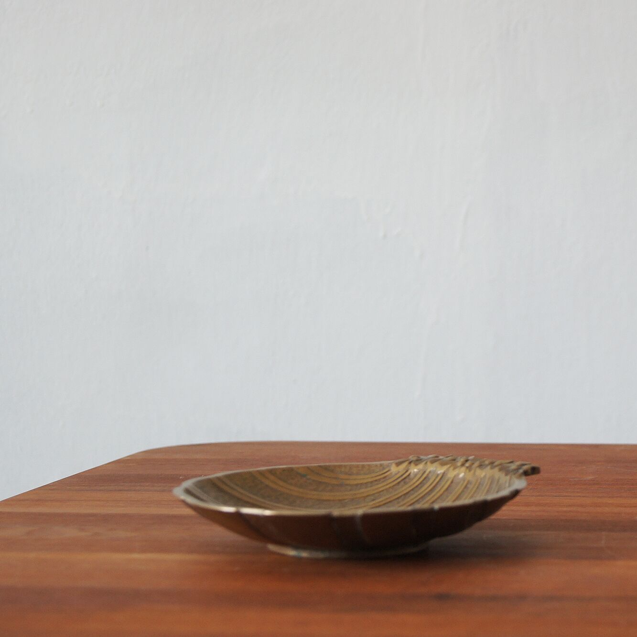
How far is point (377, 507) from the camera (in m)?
0.85
